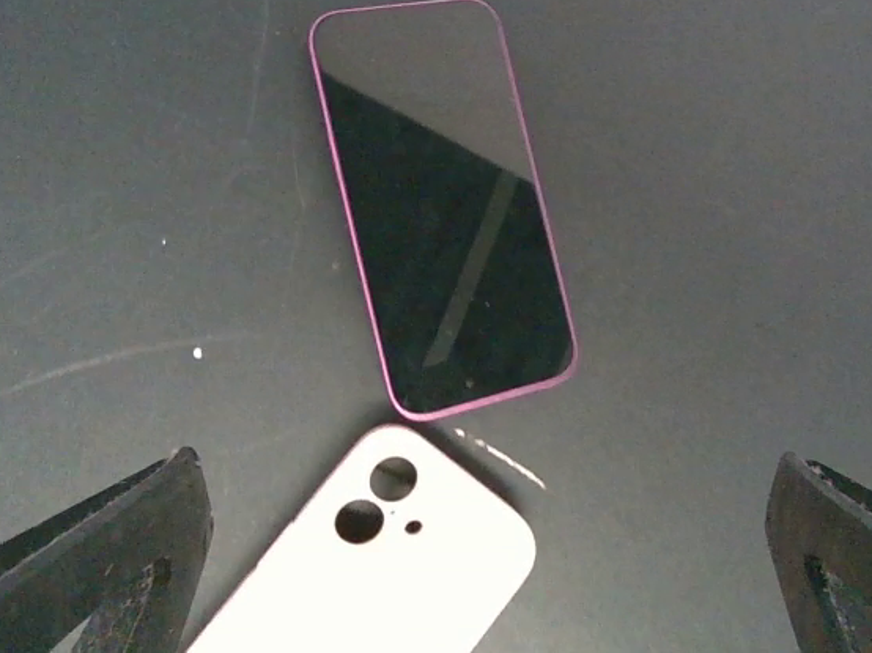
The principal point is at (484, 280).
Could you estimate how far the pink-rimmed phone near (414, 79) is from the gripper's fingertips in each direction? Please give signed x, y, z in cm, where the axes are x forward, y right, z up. 13.8, -2.7, 10.9
